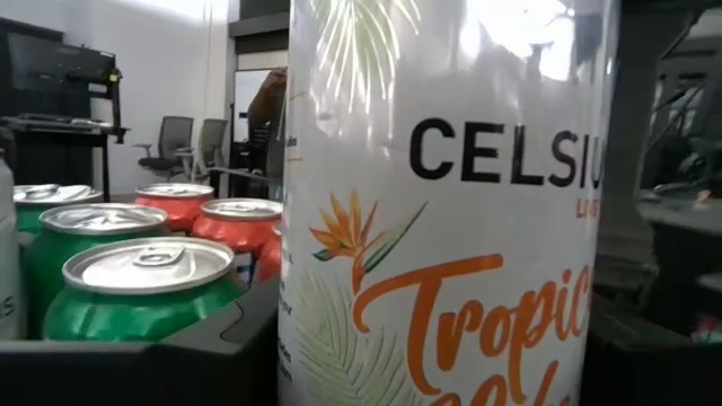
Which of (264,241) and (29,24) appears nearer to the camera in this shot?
(264,241)

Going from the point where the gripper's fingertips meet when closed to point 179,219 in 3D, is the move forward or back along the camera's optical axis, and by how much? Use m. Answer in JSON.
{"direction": "forward", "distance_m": 0.146}

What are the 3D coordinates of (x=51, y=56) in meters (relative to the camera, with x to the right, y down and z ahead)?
(-1.833, -0.877, 2.116)

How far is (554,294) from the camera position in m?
0.06

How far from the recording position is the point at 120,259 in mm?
131

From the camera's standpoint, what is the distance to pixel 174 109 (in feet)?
12.55

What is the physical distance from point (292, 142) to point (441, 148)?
1.01 inches

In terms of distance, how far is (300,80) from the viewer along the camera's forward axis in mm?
61

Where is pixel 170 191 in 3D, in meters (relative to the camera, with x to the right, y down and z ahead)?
(-0.146, -0.012, 0.274)

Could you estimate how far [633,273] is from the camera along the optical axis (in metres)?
0.34

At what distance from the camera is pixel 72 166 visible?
9.068ft

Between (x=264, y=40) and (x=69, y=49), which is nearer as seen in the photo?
(x=69, y=49)

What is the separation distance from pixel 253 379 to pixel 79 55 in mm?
2891

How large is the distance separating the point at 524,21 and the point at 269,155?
74.21 inches

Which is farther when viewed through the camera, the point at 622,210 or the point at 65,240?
the point at 622,210

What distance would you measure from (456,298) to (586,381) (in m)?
0.03

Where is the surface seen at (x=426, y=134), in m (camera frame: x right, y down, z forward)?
(0.009, -0.010, 0.052)

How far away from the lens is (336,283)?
5.7cm

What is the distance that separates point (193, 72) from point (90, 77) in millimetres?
1743

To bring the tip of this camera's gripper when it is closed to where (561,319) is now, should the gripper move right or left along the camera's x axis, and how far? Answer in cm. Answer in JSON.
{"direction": "right", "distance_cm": 2.2}

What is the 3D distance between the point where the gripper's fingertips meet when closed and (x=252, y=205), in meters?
0.17

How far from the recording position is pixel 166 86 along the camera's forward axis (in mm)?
3724

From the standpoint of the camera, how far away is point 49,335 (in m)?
0.12

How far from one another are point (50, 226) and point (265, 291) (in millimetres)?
146

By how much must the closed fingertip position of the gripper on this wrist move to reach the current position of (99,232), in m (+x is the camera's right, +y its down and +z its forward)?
(-0.128, -0.007, 0.052)

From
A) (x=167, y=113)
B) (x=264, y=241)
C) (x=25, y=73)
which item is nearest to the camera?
(x=264, y=241)

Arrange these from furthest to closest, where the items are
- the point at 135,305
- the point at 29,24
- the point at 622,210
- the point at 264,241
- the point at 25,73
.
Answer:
1. the point at 29,24
2. the point at 25,73
3. the point at 622,210
4. the point at 264,241
5. the point at 135,305
